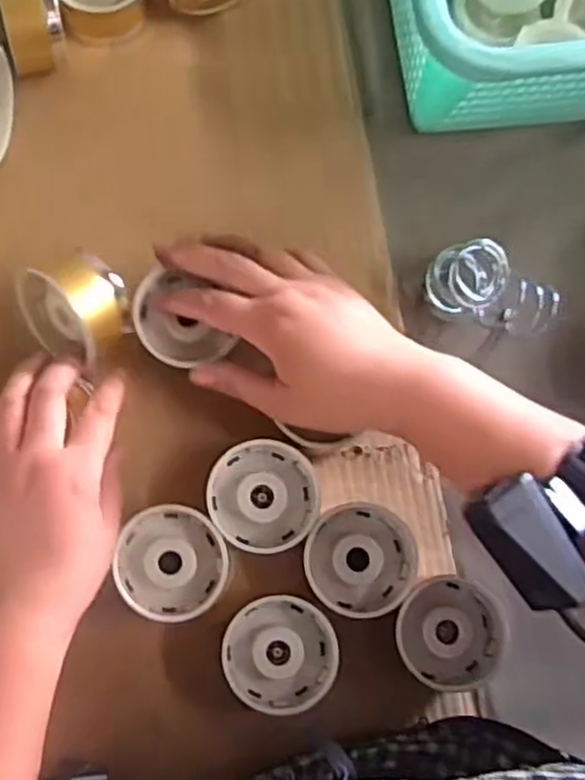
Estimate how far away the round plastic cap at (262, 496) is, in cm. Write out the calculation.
Endpoints: (262, 439), (262, 554)
Physical size ≈ 7.3 cm
Size in the image = 554 − 439 = 115 px
Focal length ≈ 730 px
Depth = focal length × physical size ÷ size in the image = 730 × 7.3 ÷ 115 = 46.3 cm
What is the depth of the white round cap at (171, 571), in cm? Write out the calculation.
Endpoints: (111, 565), (230, 565)
Physical size ≈ 7.2 cm
Size in the image = 230 − 111 = 119 px
Depth = focal length × physical size ÷ size in the image = 730 × 7.2 ÷ 119 = 44.2 cm
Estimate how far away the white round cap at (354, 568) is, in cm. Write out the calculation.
Endpoints: (360, 502), (360, 619)
Physical size ≈ 7.3 cm
Size in the image = 619 − 502 = 117 px
Depth = focal length × physical size ÷ size in the image = 730 × 7.3 ÷ 117 = 45.5 cm
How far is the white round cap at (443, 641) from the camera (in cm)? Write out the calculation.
Endpoints: (449, 575), (449, 692)
Physical size ≈ 7.2 cm
Size in the image = 692 − 575 = 117 px
Depth = focal length × physical size ÷ size in the image = 730 × 7.2 ÷ 117 = 44.9 cm
